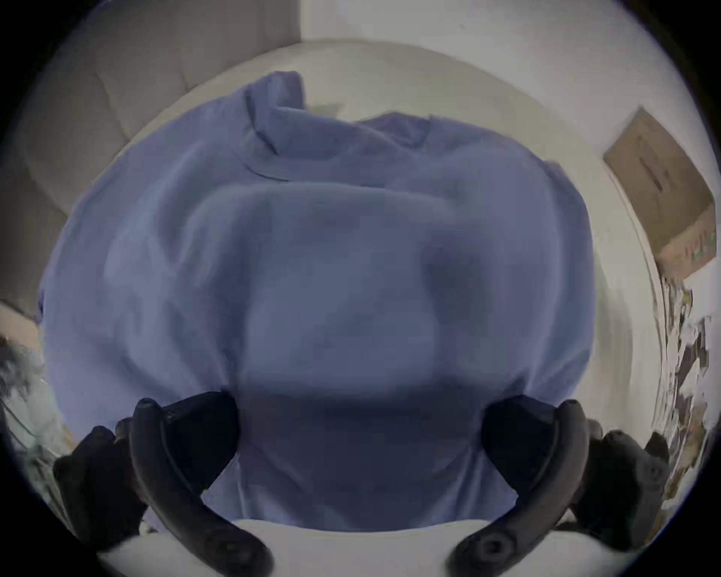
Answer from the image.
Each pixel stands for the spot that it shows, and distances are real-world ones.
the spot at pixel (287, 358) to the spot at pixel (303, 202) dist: 6.6 cm
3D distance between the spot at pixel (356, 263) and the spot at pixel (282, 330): 4.2 cm
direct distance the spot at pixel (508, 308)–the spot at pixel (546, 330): 2.6 cm
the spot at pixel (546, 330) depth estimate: 7.2 cm
